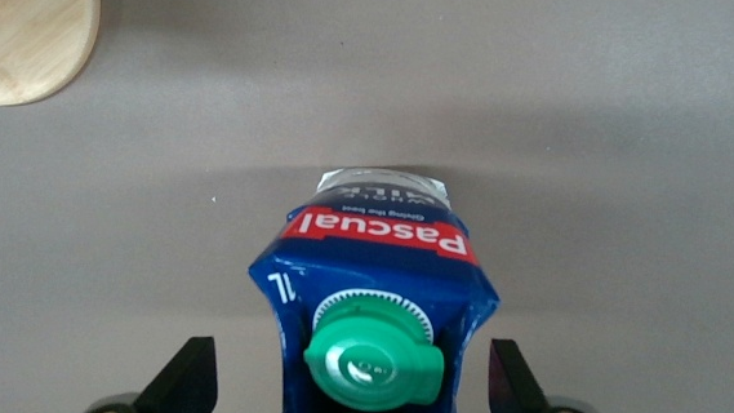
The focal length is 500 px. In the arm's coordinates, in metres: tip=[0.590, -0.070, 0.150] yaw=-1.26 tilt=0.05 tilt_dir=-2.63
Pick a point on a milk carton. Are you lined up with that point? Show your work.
Milk carton: pixel (377, 320)
Going straight down, the gripper lands at: (351, 371)
Gap right in the picture ≈ 0.009 m
Gap up in the picture ≈ 0.033 m
Picture right, in the arm's axes = (cos(yaw), sin(yaw)) = (cos(-1.26), sin(-1.26)) = (0.306, -0.952)
Picture up, in the arm's axes = (-sin(yaw), cos(yaw)) = (0.952, 0.306)
Move = gap right * picture right + gap up * picture up = 0.009 * (0.306, -0.952) + 0.033 * (0.952, 0.306) = (0.034, 0.002) m
Goal = tip + move = (0.590, -0.070) + (0.034, 0.002) = (0.624, -0.068) m
Distance to move = sqrt(0.034^2 + 0.002^2) = 0.034 m
Lined up (within 0.02 m)? 0.034 >= 0.02, so no
